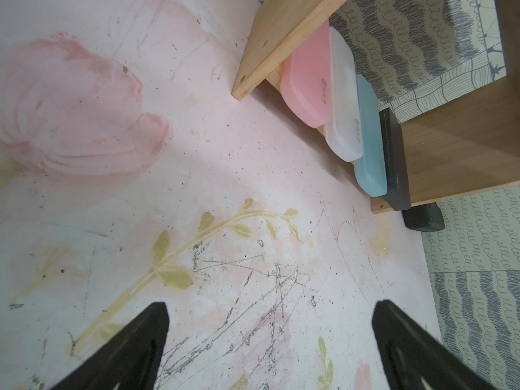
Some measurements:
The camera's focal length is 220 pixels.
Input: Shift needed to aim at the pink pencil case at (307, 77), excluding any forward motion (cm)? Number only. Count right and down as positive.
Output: 4.3, -8.2
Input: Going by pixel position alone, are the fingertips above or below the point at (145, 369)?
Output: above
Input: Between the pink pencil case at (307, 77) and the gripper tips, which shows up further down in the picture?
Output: the gripper tips
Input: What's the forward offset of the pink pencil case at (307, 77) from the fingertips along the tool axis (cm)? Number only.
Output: 21.7
